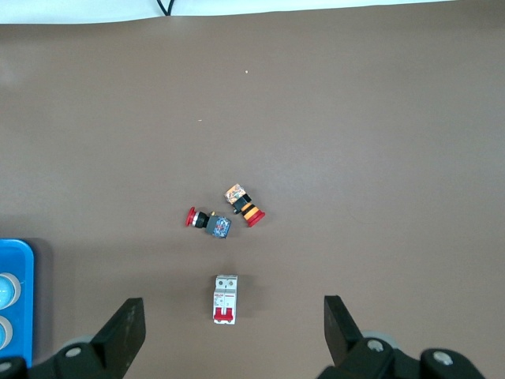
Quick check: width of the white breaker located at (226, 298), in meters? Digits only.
0.038
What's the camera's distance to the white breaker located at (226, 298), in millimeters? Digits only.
502
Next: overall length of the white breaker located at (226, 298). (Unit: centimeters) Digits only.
7.9
